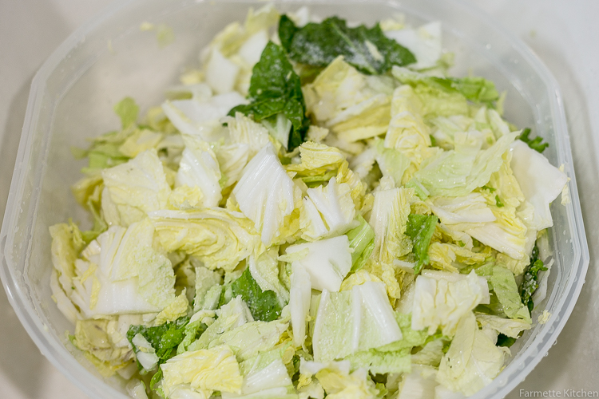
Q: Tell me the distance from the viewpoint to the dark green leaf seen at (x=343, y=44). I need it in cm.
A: 33.0 centimetres
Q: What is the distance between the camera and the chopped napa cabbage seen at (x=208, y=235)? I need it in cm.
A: 27.1 centimetres
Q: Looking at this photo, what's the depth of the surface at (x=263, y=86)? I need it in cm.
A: 31.0 centimetres
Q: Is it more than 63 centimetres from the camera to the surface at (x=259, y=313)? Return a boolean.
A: false
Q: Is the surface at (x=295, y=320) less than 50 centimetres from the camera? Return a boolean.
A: true
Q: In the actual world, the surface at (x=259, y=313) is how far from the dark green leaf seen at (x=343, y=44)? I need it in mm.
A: 163 millimetres
